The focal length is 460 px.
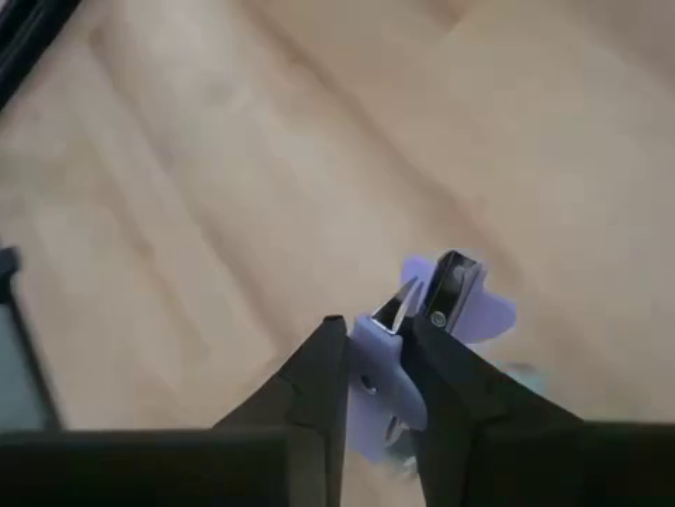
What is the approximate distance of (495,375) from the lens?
0.243 feet

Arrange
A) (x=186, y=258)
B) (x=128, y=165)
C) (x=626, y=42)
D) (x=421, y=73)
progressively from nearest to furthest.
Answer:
(x=626, y=42), (x=421, y=73), (x=186, y=258), (x=128, y=165)

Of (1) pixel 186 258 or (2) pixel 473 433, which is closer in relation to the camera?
(2) pixel 473 433

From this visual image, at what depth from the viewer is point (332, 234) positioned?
0.28 meters

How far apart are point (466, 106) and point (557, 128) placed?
0.05m

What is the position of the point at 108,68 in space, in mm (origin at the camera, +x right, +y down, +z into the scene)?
(-207, -168, 411)

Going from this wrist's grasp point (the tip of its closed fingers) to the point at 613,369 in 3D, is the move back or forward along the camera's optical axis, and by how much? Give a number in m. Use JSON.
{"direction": "forward", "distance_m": 0.100}

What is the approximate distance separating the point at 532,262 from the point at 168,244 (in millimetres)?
252

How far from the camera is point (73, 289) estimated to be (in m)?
0.38

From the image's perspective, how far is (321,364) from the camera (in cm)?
7.7

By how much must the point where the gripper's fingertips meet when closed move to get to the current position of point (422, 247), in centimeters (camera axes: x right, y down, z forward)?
(3.8, -2.3, 14.9)

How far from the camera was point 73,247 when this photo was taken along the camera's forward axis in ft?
1.28

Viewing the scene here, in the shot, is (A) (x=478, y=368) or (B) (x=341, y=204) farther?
(B) (x=341, y=204)

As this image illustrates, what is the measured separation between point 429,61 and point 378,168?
71 millimetres

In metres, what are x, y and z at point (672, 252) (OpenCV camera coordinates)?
(0.153, 0.000, 0.208)

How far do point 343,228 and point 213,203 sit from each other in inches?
4.25

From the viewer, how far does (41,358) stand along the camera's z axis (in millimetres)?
385

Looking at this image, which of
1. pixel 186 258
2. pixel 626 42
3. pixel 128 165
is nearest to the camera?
pixel 626 42

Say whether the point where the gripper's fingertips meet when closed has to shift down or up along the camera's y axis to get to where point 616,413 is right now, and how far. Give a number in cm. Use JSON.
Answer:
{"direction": "down", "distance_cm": 5.3}

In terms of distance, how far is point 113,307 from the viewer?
1.170 feet

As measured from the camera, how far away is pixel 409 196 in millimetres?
266

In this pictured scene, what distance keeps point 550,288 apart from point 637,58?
0.12m

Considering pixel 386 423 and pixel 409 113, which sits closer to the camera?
pixel 386 423

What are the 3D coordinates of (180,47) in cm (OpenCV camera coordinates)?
(-12.9, -16.9, 37.3)

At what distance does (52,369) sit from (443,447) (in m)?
0.40

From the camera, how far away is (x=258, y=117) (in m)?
0.33

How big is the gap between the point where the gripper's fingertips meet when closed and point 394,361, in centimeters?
1.3
